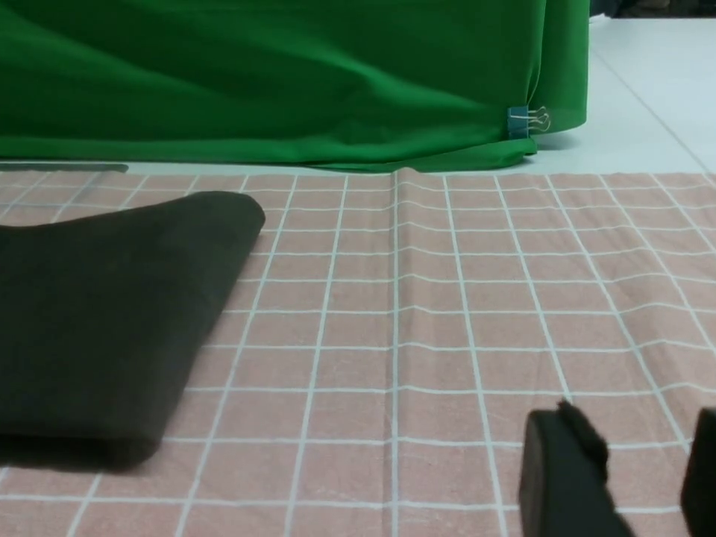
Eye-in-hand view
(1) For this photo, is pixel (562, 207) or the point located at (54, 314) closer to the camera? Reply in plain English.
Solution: The point located at (54, 314) is the nearer one.
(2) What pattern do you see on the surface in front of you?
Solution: It has a grid of pale lines forming squares on a pinkish-tan background.
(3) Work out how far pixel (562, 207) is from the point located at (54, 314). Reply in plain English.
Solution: The distance is about 0.402 m.
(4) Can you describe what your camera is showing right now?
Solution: I see a dark, flat-looking object on the left of a pinkish-tan checked surface, with green fabric held by a binder clip behind it and my dark gripper fingers at the lower right.
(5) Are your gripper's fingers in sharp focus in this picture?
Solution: No, the dark fingers at the lower right look blurry.
